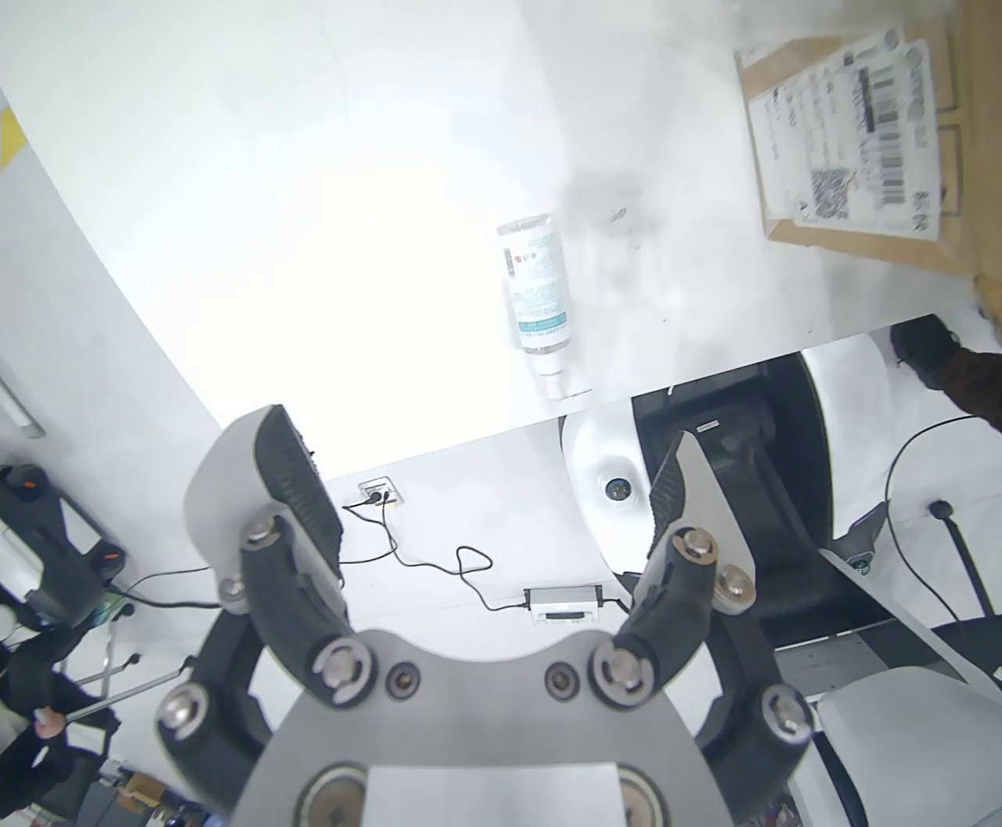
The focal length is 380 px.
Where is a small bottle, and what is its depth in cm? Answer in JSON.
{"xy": [530, 242], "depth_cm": 24.9}
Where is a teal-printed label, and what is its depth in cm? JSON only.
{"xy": [558, 319], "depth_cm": 27.6}
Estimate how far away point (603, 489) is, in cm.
70.8
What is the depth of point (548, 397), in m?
0.35
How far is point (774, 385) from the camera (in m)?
0.68
